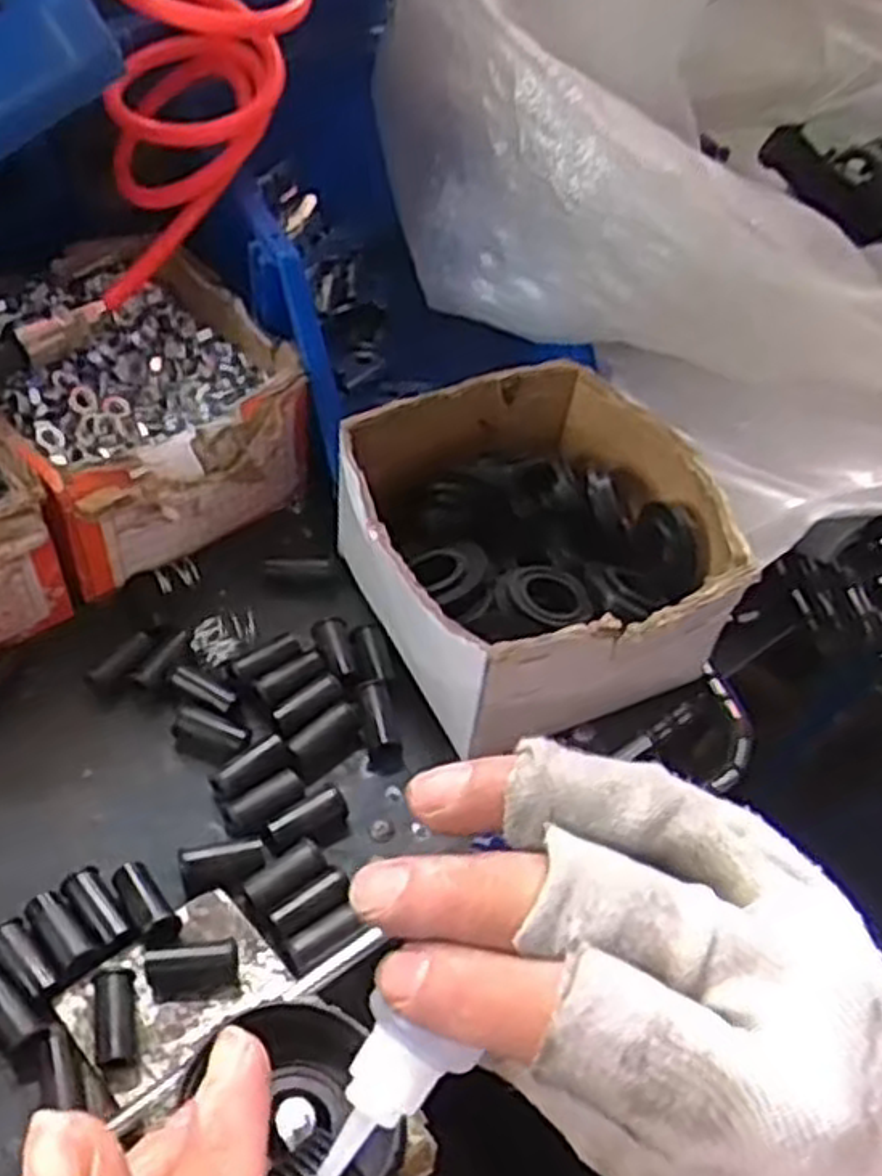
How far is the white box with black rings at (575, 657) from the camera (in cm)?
44.6
